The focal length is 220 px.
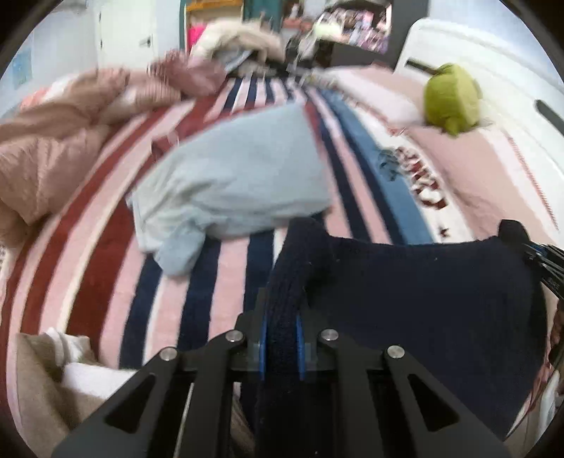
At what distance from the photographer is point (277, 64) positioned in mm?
1305

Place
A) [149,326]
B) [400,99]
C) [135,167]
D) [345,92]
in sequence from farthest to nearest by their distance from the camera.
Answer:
1. [345,92]
2. [400,99]
3. [135,167]
4. [149,326]

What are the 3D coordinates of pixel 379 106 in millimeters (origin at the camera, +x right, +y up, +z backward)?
(345, 464, -607)

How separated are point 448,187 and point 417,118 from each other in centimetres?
31.6

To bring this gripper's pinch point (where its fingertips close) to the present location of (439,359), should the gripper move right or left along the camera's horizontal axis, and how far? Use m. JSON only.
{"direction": "right", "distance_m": 0.156}

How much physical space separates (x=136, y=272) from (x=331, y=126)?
566mm

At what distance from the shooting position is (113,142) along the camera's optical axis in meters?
0.452

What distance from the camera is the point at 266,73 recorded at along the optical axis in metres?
1.266

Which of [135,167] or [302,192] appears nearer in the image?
[302,192]

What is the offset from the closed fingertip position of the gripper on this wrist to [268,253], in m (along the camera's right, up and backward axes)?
(-0.016, 0.015, -0.140)

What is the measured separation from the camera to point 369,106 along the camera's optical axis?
64.0cm

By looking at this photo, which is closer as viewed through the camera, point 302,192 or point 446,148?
point 302,192

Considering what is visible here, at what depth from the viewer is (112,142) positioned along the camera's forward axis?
456 millimetres

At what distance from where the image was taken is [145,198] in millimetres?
280

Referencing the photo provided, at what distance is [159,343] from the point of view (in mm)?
186

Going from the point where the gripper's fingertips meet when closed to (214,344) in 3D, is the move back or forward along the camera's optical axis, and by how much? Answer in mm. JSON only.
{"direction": "back", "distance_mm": 62}

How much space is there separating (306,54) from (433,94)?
1.191m

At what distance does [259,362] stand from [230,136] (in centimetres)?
30.2

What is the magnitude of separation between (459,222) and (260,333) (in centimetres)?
45.2

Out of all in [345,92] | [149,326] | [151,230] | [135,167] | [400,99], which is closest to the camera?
[149,326]

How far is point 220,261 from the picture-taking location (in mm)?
258

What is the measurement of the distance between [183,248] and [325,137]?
41.8 centimetres

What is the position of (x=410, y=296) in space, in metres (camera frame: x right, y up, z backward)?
(0.127, -0.059, -0.181)

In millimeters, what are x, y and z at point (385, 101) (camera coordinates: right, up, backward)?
(374, 489, -600)

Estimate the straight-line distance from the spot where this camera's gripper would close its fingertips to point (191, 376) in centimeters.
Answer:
7.9

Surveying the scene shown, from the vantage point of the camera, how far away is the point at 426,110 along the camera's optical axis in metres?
0.470

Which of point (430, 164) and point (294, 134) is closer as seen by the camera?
point (294, 134)
